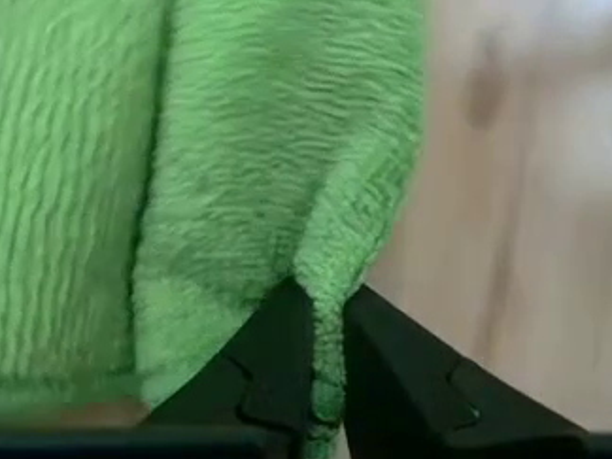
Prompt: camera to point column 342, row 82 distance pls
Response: around 110 mm

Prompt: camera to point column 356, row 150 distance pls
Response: around 111 mm

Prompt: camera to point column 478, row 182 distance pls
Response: around 188 mm

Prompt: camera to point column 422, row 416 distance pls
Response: around 63 mm

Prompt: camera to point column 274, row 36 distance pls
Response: around 107 mm

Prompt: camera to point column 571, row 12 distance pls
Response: around 237 mm

